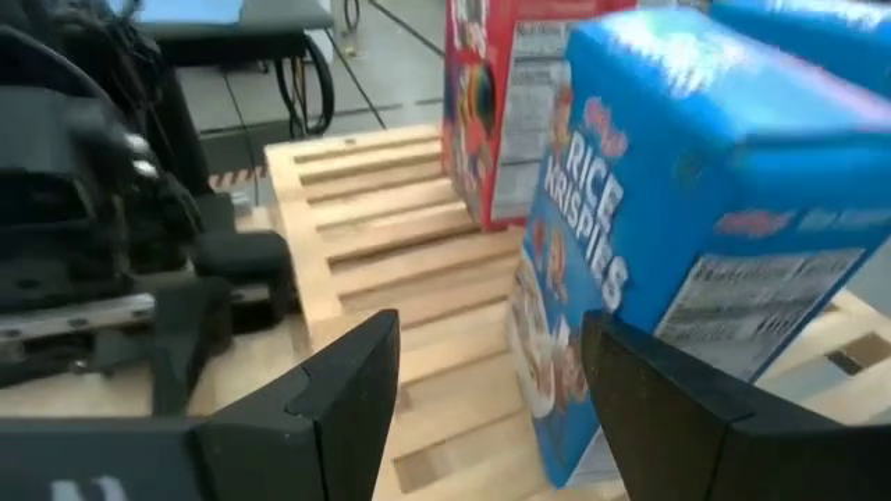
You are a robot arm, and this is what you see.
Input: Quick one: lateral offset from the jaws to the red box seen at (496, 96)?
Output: 1.0 cm right.
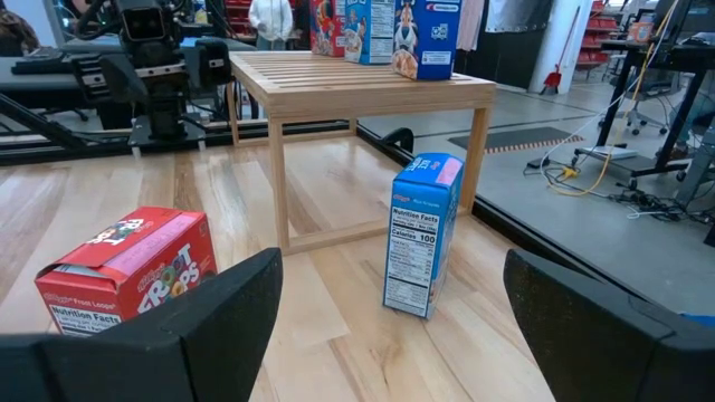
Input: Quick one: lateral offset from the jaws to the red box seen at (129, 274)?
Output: 11.4 cm left.
